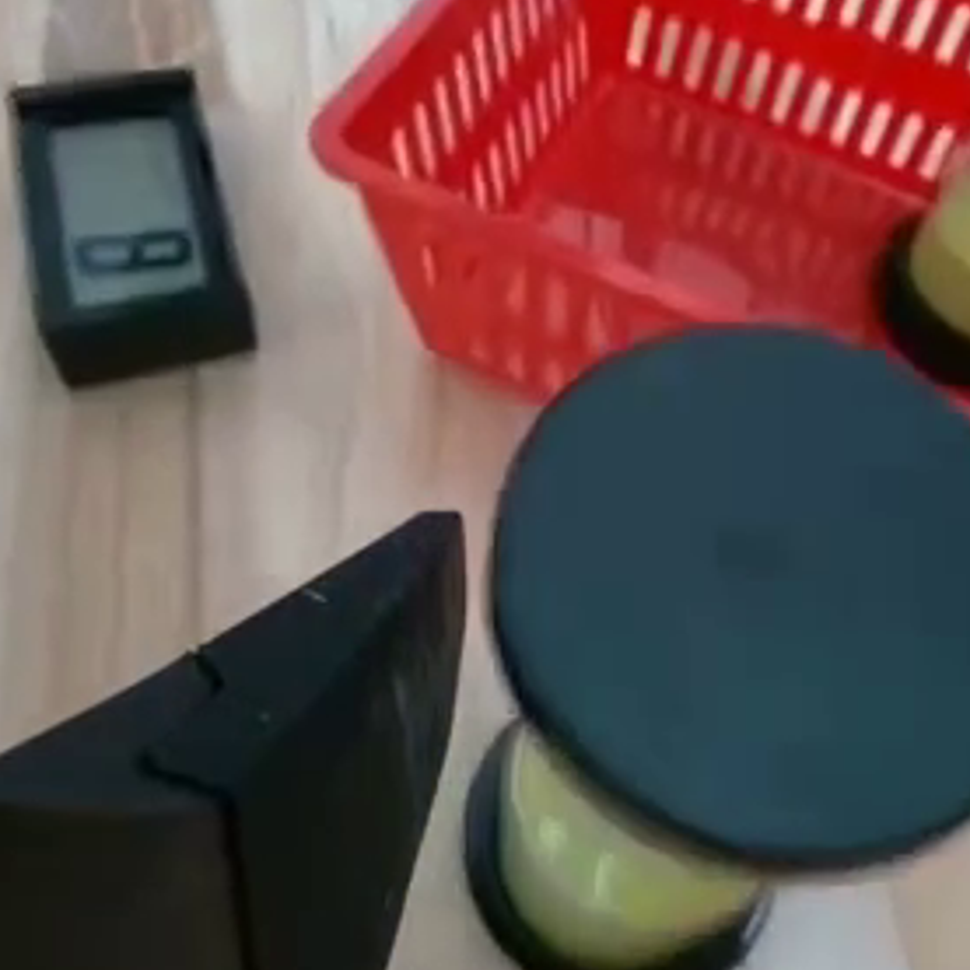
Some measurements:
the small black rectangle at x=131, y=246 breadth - 3.4 centimeters
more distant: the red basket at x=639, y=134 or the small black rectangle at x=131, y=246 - the red basket
